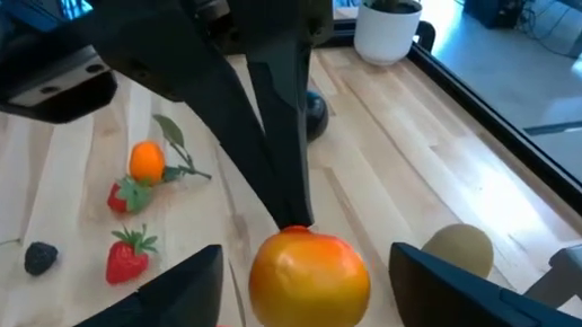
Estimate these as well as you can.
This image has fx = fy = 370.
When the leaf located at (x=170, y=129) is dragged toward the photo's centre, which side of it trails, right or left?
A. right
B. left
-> B
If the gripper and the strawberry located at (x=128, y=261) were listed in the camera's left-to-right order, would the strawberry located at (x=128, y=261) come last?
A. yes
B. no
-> B
